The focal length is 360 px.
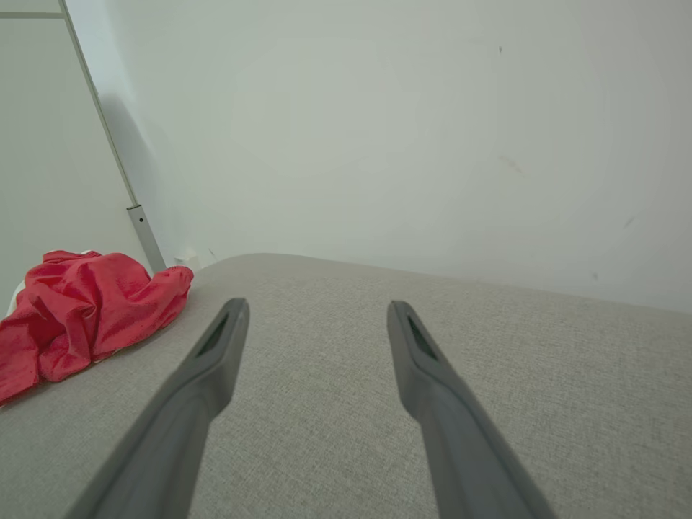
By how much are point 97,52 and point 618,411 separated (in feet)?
4.383

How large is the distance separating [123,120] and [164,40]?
1.166ft

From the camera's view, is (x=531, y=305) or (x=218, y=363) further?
(x=531, y=305)

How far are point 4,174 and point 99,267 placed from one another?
0.756m

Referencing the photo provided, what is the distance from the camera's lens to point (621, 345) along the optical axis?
0.877 feet

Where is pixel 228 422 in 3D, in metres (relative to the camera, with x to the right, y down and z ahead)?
(-0.081, 0.113, 0.239)

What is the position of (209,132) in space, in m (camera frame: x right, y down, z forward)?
(-0.345, -0.320, 0.869)

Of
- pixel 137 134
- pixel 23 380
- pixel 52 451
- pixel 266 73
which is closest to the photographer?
pixel 52 451

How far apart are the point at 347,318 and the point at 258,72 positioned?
23.98 inches

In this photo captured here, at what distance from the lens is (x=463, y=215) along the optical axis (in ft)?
2.060

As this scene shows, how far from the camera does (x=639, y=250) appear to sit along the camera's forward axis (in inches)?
20.33

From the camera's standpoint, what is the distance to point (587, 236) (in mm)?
543

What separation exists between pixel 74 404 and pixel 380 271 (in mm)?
338

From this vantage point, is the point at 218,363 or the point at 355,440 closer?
the point at 218,363

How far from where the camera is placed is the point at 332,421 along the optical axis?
22.8cm

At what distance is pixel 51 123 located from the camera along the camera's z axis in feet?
2.731

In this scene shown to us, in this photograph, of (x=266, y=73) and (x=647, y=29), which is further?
(x=266, y=73)

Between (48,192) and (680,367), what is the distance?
1.188m

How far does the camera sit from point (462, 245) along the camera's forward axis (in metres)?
0.654

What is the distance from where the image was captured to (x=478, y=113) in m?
0.545

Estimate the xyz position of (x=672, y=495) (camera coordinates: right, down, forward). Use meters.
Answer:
(0.153, 0.111, 0.167)

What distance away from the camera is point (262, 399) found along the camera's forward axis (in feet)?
0.828

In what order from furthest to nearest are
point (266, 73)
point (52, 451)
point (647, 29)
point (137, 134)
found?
point (137, 134) → point (266, 73) → point (647, 29) → point (52, 451)
